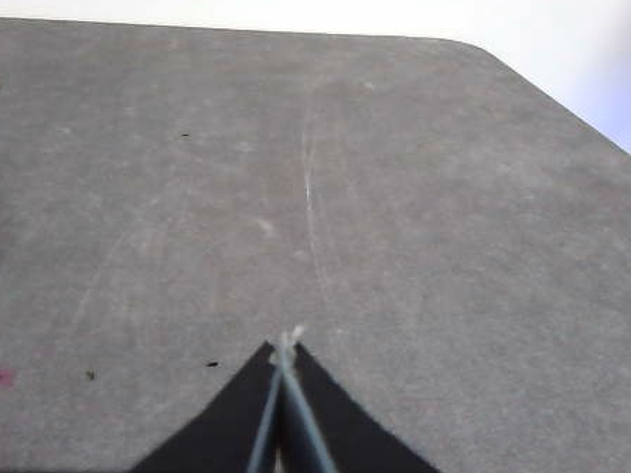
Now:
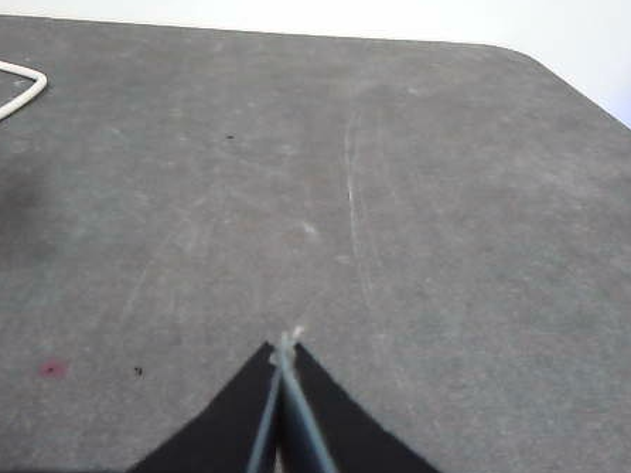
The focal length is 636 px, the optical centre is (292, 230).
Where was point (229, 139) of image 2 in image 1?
[185, 137]
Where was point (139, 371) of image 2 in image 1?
[91, 376]
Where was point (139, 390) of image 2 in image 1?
[91, 395]
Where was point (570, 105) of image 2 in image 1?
[524, 97]
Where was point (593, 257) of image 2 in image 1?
[545, 245]
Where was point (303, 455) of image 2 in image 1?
on the gripper
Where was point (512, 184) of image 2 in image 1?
[467, 176]
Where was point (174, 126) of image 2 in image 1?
[128, 125]
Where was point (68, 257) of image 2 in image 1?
[17, 261]
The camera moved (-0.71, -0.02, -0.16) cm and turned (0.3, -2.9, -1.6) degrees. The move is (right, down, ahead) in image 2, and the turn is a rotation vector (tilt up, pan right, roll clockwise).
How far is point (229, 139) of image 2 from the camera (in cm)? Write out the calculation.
In image 1: (185, 137)
Lens distortion: small
With the camera's turn undone = (185, 137) rotated by (-0.3, 2.9, 1.6) degrees = (220, 139)
Disparity in x = 220 - 229 = -9 px, too small to triangulate
Depth by eye ≈ 48.8 cm
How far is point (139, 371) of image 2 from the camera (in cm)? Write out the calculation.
In image 1: (91, 376)
Lens distortion: small
With the camera's turn undone = (91, 376) rotated by (-0.3, 2.9, 1.6) degrees = (122, 372)
Disparity in x = 122 - 139 = -17 px
Pixels from centre = 122 - 292 = -170 px
Depth = (focal length * move right - pixels from centre * move ahead) / disparity = (636 * (-0.71) - (-170) * (-0.16)) / (-17) = (-451.56 - 27.2) / (-17) = -478.76 / (-17) = 28.2 cm
